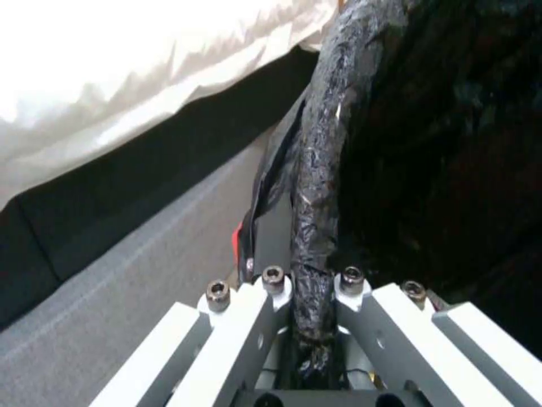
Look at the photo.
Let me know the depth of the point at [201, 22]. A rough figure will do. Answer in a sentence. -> Measured from the camera, the point at [201, 22] is 37 cm away.
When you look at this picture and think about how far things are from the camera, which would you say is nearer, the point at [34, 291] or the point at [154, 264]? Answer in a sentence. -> From the camera's viewpoint, the closer of the point at [34, 291] and the point at [154, 264] is the point at [34, 291].
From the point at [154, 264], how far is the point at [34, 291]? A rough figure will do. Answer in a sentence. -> The estimated distance from the point at [34, 291] to the point at [154, 264] is 14 cm.
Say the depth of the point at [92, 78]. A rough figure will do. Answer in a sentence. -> The point at [92, 78] is at a depth of 27 cm.
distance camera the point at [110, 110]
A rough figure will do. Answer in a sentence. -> In this image, the depth of the point at [110, 110] is roughly 29 cm.
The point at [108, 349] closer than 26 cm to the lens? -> No.
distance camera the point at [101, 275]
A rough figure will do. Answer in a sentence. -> The point at [101, 275] is at a depth of 36 cm.
